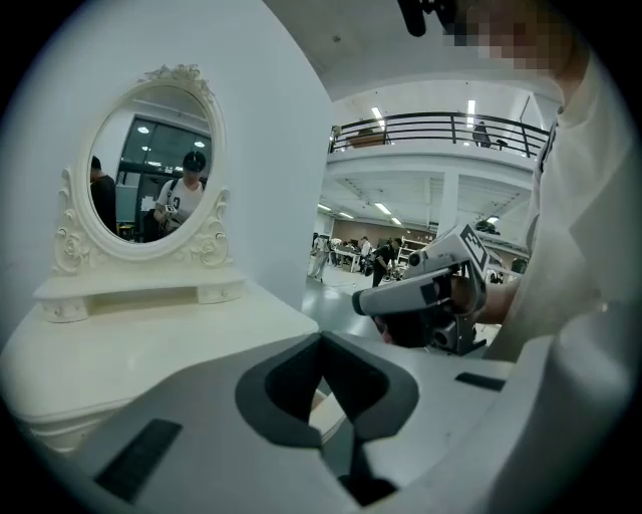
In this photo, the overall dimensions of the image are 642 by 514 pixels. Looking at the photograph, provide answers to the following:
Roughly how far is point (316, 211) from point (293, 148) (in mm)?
426

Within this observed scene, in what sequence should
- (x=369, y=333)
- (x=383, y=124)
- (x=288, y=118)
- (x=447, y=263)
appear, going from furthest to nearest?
(x=383, y=124), (x=369, y=333), (x=288, y=118), (x=447, y=263)

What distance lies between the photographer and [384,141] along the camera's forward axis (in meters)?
2.39

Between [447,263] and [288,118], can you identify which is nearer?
[447,263]

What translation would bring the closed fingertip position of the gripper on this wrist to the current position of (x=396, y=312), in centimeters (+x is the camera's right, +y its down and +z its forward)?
(6.3, -0.3, 1.6)

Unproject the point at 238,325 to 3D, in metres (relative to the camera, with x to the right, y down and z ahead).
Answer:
(-0.239, 0.200, 0.397)

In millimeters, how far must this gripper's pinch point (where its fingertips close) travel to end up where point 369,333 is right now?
1951

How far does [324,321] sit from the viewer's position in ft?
6.24

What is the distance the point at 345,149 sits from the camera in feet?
9.67

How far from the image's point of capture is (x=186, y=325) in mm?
321

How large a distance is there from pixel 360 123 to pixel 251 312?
398.7cm

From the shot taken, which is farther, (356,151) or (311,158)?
(356,151)

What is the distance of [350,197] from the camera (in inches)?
166.05

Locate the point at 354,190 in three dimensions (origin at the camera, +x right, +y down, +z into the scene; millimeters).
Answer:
(978, -1878, 3914)

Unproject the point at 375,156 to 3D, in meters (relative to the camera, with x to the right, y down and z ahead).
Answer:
(1.026, -1.857, 2.354)

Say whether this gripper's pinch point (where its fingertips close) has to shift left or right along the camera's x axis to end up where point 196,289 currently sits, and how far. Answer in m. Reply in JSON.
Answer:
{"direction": "left", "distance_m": 0.430}

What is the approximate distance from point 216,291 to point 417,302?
572 millimetres

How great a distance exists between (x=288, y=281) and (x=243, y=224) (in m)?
0.46

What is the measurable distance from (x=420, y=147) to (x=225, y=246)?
2.91 meters

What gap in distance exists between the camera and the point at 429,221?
445.0 cm

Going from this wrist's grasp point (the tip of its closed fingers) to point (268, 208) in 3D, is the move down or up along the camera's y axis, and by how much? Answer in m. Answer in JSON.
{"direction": "up", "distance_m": 0.298}

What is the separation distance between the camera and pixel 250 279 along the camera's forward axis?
71.0 cm

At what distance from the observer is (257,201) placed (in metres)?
0.64

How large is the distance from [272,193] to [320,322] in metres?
1.66

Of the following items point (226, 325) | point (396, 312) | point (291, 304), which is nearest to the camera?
point (396, 312)

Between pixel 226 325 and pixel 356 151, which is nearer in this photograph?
pixel 226 325

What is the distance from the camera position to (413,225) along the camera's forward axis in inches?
190.37
